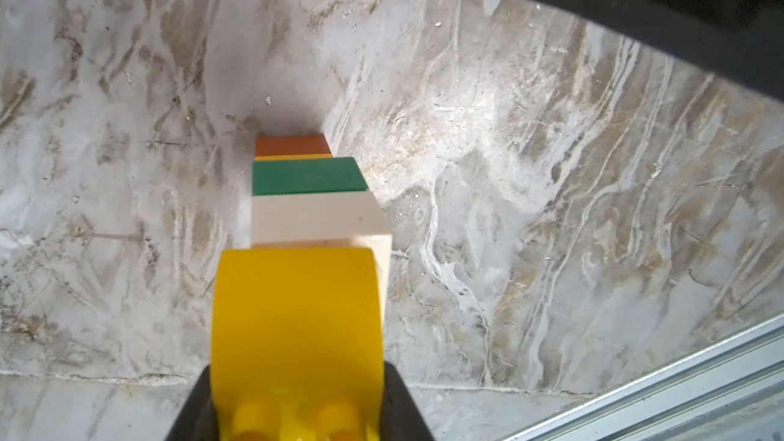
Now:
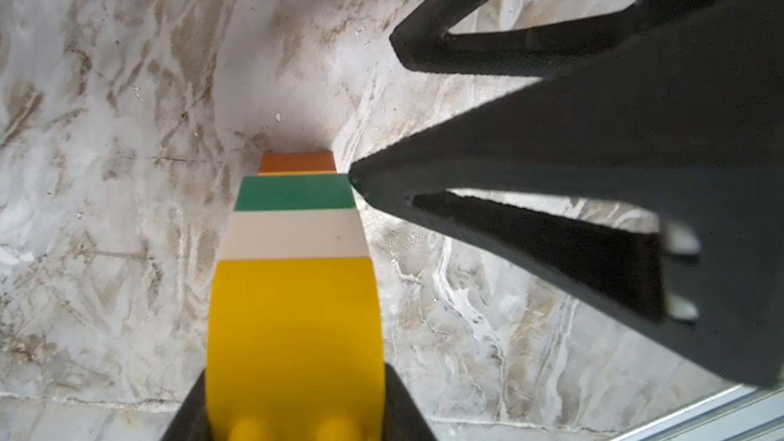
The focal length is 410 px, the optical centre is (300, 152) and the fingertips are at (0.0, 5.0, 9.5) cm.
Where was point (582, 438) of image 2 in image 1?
[562, 400]
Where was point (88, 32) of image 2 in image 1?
[78, 18]
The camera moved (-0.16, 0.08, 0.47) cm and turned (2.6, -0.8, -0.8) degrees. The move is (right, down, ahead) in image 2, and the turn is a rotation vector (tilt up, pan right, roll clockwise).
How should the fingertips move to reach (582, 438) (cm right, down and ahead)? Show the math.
Match in image 1: (562, 400)
Lens distortion: small
Corrected for the turn = (562, 400) rotated by (-2.6, 0.8, 0.8) degrees = (574, 432)
Parallax in x = 574 - 582 = -8 px, too small to triangulate
Depth by eye ≈ 24.7 cm
Right of the camera ≈ 17.1 cm
Down from the camera ≈ 16.1 cm
From the fingertips = (right, down, depth) - fingertips = (17.1, 16.1, 24.7) - (0.0, 5.0, 9.5) = (17.1, 11.1, 15.2) cm
Would the fingertips close on that exact spot? no
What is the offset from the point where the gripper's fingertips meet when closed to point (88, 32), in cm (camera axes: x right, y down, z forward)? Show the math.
Match in image 1: (78, 18)
Lens distortion: small
Corrected for the turn = (78, 18) rotated by (-2.6, 0.8, 0.8) degrees = (90, 36)
Parallax in y = 36 - 32 = 4 px, too small to triangulate
Depth by eye ≈ 16.3 cm
Right of the camera ≈ -8.4 cm
Down from the camera ≈ -4.5 cm
From the fingertips = (right, down, depth) - fingertips = (-8.4, -4.5, 16.3) - (0.0, 5.0, 9.5) = (-8.4, -9.5, 6.8) cm
Would the fingertips close on that exact spot? no
